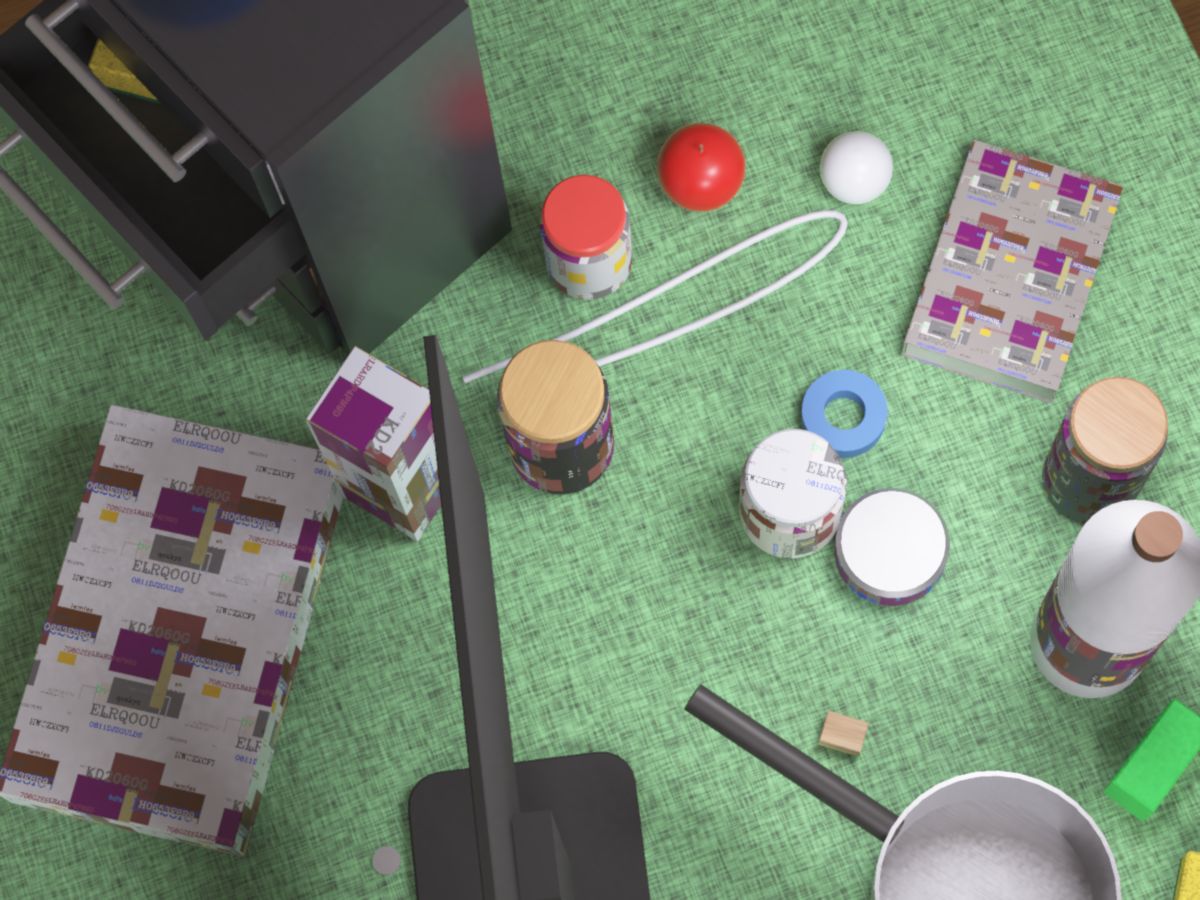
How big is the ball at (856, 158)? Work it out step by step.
True span ≈ 5.6 cm
Edges: (856, 131), (856, 203)
Span in the image = 203 − 131 = 72 px
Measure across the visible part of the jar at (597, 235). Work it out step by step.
True span ≈ 6.8 cm
Edges: (542, 240), (630, 233)
Span in the image = √((630 − 542)² + (240 − 233)²) = 88 px
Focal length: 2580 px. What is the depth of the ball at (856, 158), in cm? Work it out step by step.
Distance = focal length × true span / span in the image = 2580 × 5.6 / 72 = 200.7 cm
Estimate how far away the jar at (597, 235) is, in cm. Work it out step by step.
Distance = focal length × true span / span in the image = 2580 × 6.8 / 88 = 199.4 cm
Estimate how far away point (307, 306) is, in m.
1.904
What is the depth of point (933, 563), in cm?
191.7
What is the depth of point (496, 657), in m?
1.719
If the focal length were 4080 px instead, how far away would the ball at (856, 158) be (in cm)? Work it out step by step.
Distance = focal length × true span / span in the image = 4080 × 5.6 / 72 = 317.3 cm
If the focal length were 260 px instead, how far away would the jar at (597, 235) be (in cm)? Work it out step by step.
Distance = focal length × true span / span in the image = 260 × 6.8 / 88 = 20.1 cm
